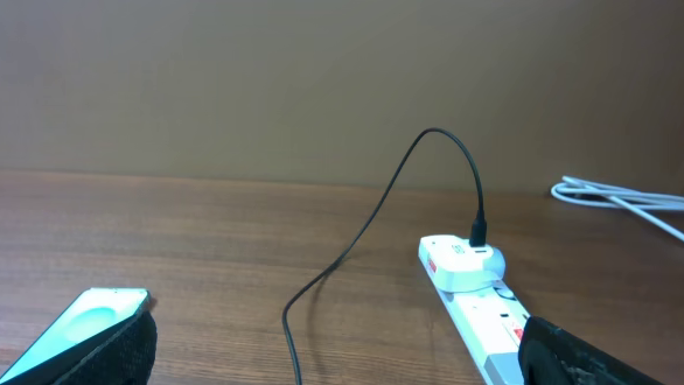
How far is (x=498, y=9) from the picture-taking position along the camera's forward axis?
1.727 ft

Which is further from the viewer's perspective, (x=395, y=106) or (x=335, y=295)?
(x=395, y=106)

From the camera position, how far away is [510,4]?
0.522 m

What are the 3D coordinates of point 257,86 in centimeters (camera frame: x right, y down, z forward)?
(-13.1, -16.4, 58.7)

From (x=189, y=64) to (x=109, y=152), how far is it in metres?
0.222

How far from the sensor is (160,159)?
648mm

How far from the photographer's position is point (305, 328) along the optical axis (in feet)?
1.136

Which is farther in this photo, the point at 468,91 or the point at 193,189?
the point at 193,189

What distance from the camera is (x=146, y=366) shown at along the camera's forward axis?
0.090 metres

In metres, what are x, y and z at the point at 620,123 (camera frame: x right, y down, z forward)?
(0.431, -0.107, 0.585)

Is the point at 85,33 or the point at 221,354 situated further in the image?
the point at 85,33

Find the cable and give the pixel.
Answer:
[336,263]

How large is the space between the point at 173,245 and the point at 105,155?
0.303 metres

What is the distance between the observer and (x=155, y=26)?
55.6 centimetres

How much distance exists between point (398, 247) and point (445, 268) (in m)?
0.127

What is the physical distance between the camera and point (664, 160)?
23.91 inches

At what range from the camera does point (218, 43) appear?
0.562 m

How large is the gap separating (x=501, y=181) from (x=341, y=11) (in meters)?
0.372
